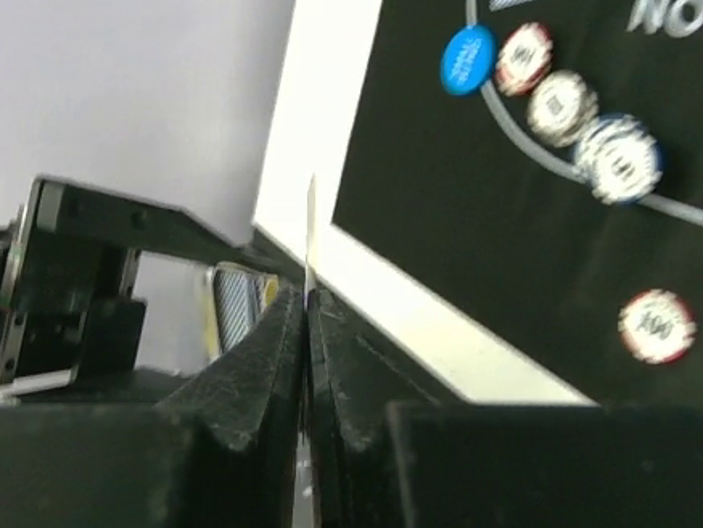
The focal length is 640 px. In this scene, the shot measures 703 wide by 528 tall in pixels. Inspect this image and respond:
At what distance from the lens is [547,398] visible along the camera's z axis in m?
0.43

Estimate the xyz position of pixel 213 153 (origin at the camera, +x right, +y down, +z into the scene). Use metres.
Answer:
(-0.172, -0.137, 0.773)

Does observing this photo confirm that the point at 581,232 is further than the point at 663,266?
Yes

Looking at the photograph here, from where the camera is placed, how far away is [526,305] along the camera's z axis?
1.466 ft

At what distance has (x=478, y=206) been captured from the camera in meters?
0.48

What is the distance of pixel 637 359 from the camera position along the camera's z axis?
14.99 inches

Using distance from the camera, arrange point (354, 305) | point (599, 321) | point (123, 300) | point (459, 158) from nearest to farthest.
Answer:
point (123, 300)
point (599, 321)
point (459, 158)
point (354, 305)

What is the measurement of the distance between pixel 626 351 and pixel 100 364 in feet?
0.98

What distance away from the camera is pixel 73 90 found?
65.9 cm

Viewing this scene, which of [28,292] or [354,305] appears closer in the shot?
[28,292]

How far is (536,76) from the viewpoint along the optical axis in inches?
16.76

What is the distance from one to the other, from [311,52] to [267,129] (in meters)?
0.15

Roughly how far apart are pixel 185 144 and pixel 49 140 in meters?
0.15

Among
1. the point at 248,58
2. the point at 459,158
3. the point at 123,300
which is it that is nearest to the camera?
the point at 123,300

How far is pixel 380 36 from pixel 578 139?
244 mm

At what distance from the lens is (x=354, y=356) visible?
101mm

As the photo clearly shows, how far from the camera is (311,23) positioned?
2.204ft

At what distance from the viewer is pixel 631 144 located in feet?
1.16

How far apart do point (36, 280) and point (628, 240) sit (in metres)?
0.32

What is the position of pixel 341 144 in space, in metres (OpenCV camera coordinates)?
(-0.010, -0.120, 0.629)

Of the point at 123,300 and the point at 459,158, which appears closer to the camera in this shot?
the point at 123,300

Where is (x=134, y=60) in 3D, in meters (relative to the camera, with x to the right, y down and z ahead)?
(-0.242, -0.227, 0.680)

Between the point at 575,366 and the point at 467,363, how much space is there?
0.10m
